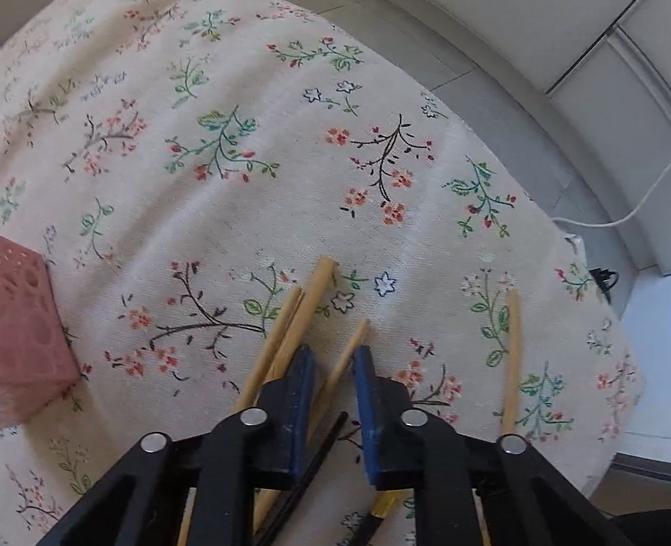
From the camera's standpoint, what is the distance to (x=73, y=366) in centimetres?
10.6

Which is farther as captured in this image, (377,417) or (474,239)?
(474,239)

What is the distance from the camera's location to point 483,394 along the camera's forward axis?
0.426 ft

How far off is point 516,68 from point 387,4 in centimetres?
34.4

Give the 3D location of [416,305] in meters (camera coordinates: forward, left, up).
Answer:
(0.134, -0.034, -0.014)

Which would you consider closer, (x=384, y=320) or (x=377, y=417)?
(x=377, y=417)

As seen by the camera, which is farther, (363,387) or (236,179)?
(236,179)

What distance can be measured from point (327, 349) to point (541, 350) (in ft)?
0.356

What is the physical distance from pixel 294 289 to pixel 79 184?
0.129 meters

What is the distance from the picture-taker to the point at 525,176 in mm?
487

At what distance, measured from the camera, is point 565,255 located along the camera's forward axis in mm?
149

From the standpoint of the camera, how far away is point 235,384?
0.118m

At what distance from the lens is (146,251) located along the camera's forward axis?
4.86 inches

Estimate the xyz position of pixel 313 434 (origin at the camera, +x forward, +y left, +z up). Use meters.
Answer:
(0.119, 0.009, -0.065)

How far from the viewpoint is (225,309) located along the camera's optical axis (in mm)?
124

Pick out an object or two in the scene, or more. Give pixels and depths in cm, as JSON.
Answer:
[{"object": "pale bamboo chopstick", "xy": [348, 349], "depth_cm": 12.6}, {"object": "floral-clothed bench", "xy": [232, 170], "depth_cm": 13.5}]

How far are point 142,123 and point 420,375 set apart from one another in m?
0.185

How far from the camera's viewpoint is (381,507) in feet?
0.363
